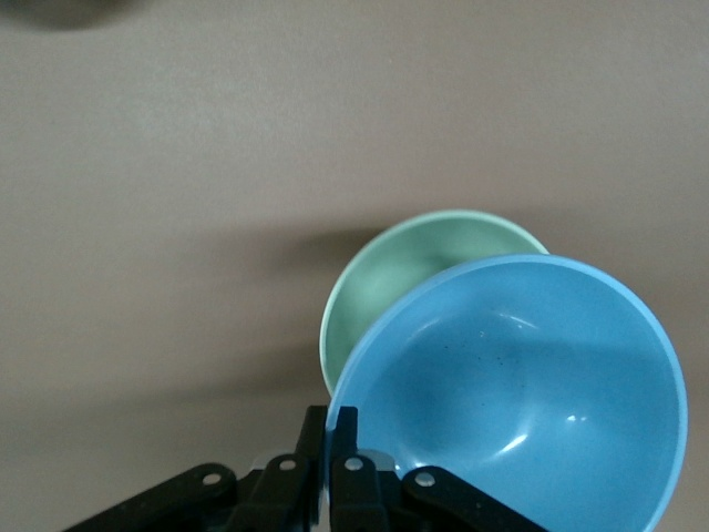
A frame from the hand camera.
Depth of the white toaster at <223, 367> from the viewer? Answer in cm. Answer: Not in view.
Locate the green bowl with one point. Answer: <410, 267>
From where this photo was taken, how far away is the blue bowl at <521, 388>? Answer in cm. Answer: 18.2 cm.
